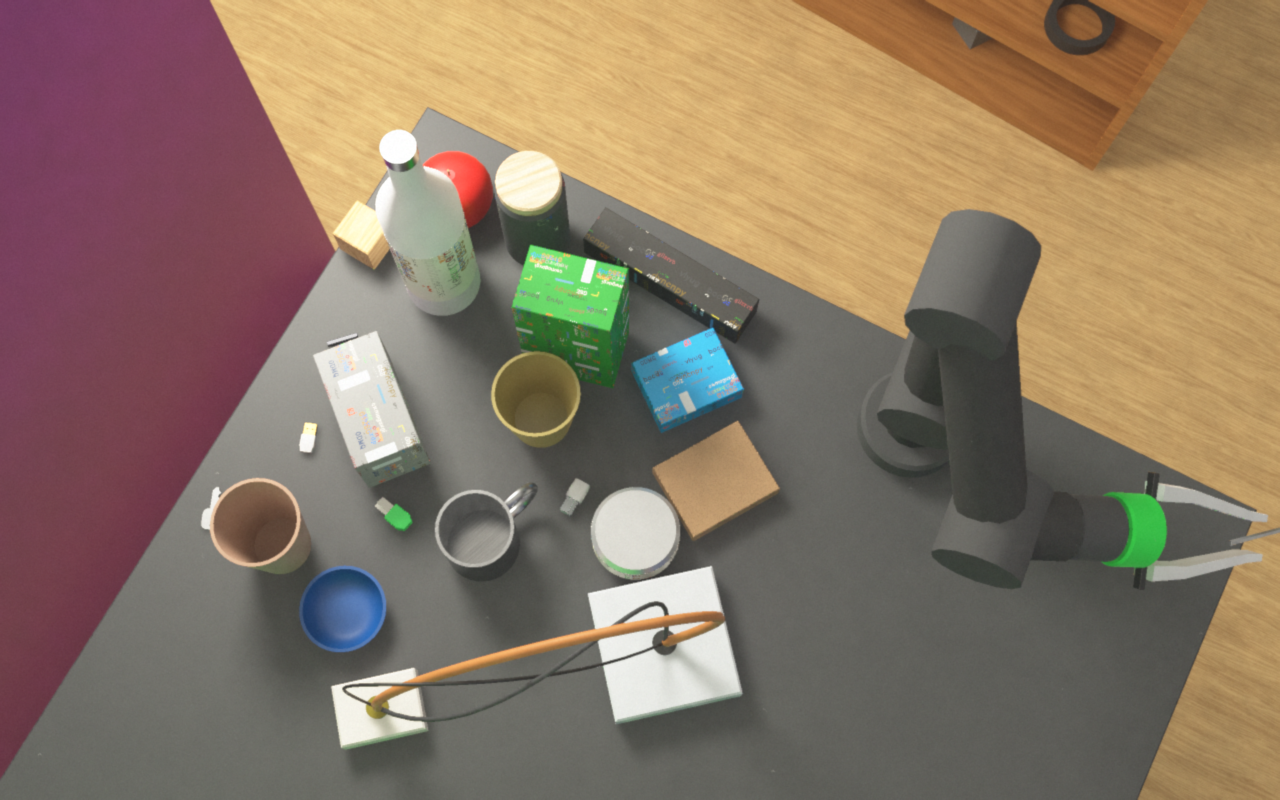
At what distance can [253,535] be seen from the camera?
1.418 meters

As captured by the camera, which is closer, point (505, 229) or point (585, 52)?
point (505, 229)

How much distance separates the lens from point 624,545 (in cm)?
139.2

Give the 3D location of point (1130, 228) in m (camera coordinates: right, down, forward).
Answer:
(0.791, -0.277, 2.371)

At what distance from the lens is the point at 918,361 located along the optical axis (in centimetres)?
123.3

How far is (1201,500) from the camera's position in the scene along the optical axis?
4.288 feet

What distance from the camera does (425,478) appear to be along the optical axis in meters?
1.447

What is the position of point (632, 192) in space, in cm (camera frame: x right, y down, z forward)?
(-1.2, -33.7, 238.7)

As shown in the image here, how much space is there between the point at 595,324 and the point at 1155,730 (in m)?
0.648

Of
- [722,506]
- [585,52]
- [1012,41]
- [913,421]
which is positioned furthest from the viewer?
[585,52]

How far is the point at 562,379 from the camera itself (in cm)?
142.1

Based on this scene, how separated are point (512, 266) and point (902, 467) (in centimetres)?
44.5

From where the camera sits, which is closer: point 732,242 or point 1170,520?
point 1170,520

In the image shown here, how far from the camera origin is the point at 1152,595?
141.6 centimetres

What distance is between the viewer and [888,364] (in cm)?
148.3

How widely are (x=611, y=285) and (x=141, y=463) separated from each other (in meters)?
0.980

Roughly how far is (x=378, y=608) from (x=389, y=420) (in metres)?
0.180
